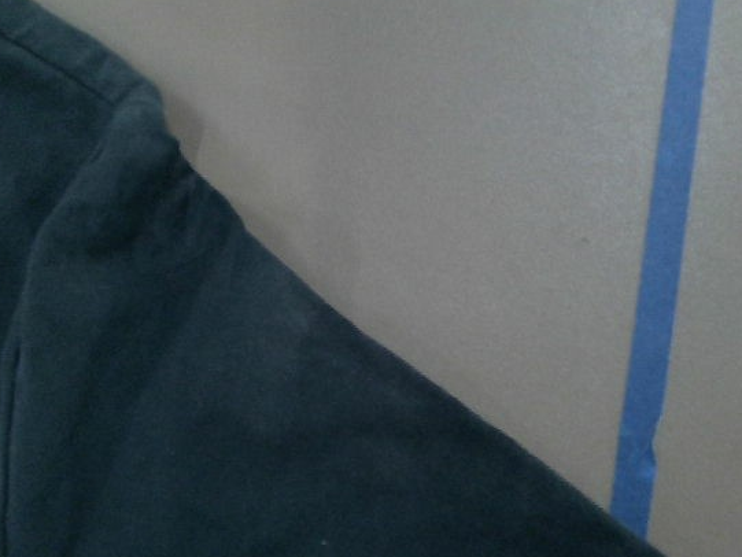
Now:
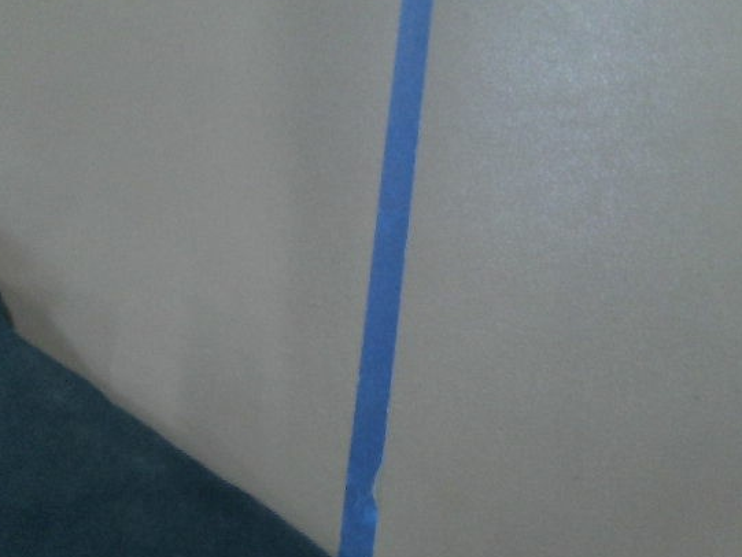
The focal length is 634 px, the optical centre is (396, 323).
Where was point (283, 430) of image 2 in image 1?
[548, 372]
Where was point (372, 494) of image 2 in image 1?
[650, 447]
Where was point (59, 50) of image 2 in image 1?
out of view
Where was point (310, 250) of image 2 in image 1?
[581, 181]
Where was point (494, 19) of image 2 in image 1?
out of view
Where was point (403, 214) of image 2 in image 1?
[689, 148]
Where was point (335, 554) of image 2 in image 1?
[608, 509]
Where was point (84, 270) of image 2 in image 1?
[326, 191]
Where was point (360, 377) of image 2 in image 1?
[637, 321]
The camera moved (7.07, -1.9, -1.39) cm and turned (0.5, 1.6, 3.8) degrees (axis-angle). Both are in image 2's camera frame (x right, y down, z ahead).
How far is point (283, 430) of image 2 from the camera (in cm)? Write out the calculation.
Same point in image 1: (548, 372)
Lens distortion: small
Corrected for the turn = (548, 372) rotated by (-0.5, -1.6, -3.8) degrees = (533, 368)
Shift in x = 533 - 283 = 250 px
Pixels from centre = 533 - 396 = 137 px
Depth = (focal length * move right - pixels from centre * move ahead) / shift = (634 * 7.07 - 137 * (-1.39)) / 250 = (4482.38 - (-190.43)) / 250 = 4672.81 / 250 = 18.7 cm
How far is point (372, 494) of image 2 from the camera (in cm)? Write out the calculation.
Same point in image 1: (650, 447)
Lens distortion: small
Corrected for the turn = (650, 447) rotated by (-0.5, -1.6, -3.8) degrees = (638, 435)
Shift in x = 638 - 372 = 266 px
Pixels from centre = 638 - 396 = 242 px
Depth = (focal length * move right - pixels from centre * move ahead) / shift = (634 * 7.07 - 242 * (-1.39)) / 266 = (4482.38 - (-336.38)) / 266 = 4818.76 / 266 = 18.1 cm
